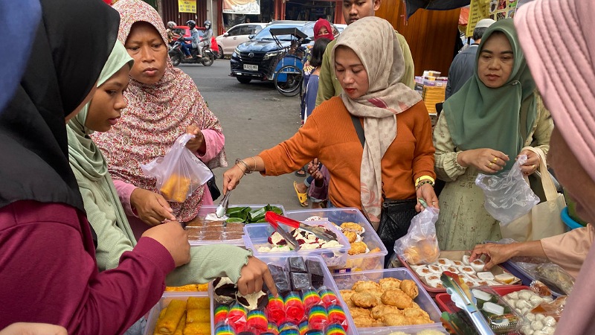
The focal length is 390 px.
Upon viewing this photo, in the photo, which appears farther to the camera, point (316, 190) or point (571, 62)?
point (316, 190)

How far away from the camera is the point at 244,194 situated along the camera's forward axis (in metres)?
5.22

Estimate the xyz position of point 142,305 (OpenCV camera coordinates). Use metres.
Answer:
(-0.38, 0.34, 0.95)

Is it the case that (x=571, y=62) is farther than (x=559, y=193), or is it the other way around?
(x=559, y=193)

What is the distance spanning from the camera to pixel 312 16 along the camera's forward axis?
26891 millimetres

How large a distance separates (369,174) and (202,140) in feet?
3.11

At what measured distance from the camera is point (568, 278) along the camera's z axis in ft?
5.87

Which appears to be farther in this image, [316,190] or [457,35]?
[457,35]

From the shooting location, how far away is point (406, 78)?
3.00 m

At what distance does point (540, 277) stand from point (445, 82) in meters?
3.76

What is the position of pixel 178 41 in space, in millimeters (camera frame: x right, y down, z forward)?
(-4964, -5276, 16281)

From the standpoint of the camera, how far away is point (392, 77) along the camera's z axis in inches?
90.9

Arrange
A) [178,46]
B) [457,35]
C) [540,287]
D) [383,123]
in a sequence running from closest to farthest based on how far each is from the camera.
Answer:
[540,287]
[383,123]
[457,35]
[178,46]

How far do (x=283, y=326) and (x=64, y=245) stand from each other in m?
0.80

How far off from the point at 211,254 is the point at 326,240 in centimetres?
69

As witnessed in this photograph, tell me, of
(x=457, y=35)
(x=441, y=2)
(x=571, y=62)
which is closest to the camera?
(x=571, y=62)

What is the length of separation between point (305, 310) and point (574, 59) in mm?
1122

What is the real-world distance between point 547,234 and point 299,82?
10.1 metres

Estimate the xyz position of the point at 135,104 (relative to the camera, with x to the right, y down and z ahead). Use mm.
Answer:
(-849, -330, 2041)

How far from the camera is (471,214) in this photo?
2.35 metres

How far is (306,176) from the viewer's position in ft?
19.6

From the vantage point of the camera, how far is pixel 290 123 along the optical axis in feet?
28.3

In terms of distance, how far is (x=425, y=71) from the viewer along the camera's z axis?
5297 mm
